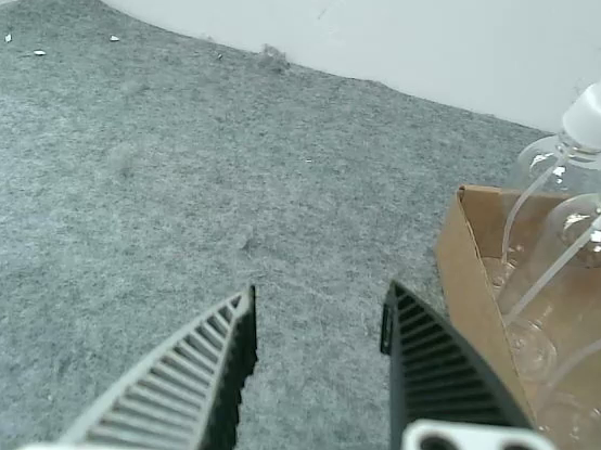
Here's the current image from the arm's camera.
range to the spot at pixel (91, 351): 23.5 cm
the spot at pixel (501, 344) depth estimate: 20.9 cm
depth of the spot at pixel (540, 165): 22.4 cm
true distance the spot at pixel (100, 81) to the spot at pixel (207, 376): 38.8 cm
